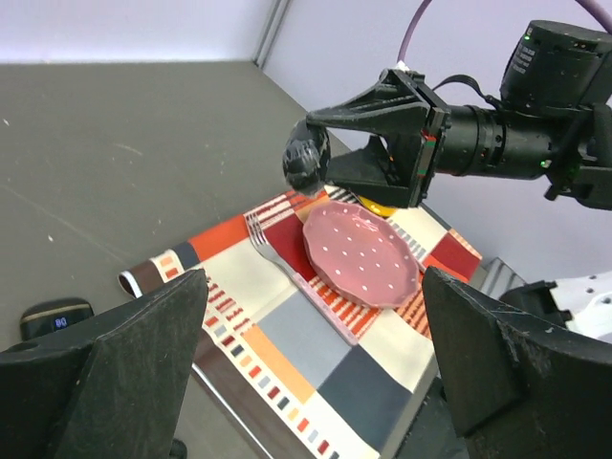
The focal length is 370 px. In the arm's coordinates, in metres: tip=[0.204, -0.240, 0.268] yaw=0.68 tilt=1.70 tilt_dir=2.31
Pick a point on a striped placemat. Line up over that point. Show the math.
Striped placemat: pixel (313, 396)
Going straight down, the gripper lands: below the picture
Error right in the picture ≈ 0.117 m
Error up in the picture ≈ 0.078 m
Picture right, in the arm's axes = (cos(yaw), sin(yaw)) = (cos(0.68), sin(0.68)) = (0.778, 0.629)
Picture up, in the arm's axes = (-sin(yaw), cos(yaw)) = (-0.629, 0.778)
Move = error right × picture right + error up × picture up = 0.117 × (0.778, 0.629) + 0.078 × (-0.629, 0.778) = (0.042, 0.134) m
Goal = tip + move = (0.204, -0.240) + (0.042, 0.134) = (0.246, -0.106) m
Length of the move = √(0.042² + 0.134²) = 0.140 m
Lined up already (within 0.02 m)? 0.140 ≥ 0.02, so no
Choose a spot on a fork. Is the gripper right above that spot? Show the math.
Fork: pixel (262, 246)
Going straight down, the gripper lands: below the picture
Error right in the picture ≈ 0.037 m
Error up in the picture ≈ 0.258 m
Picture right, in the arm's axes = (cos(yaw), sin(yaw)) = (cos(0.68), sin(0.68)) = (0.778, 0.629)
Picture up, in the arm's axes = (-sin(yaw), cos(yaw)) = (-0.629, 0.778)
Move = error right × picture right + error up × picture up = 0.037 × (0.778, 0.629) + 0.258 × (-0.629, 0.778) = (-0.133, 0.224) m
Goal = tip + move = (0.204, -0.240) + (-0.133, 0.224) = (0.071, -0.016) m
Length of the move = √((-0.133)² + 0.224²) = 0.261 m
Lined up (within 0.02 m)? 0.261 ≥ 0.02, so no
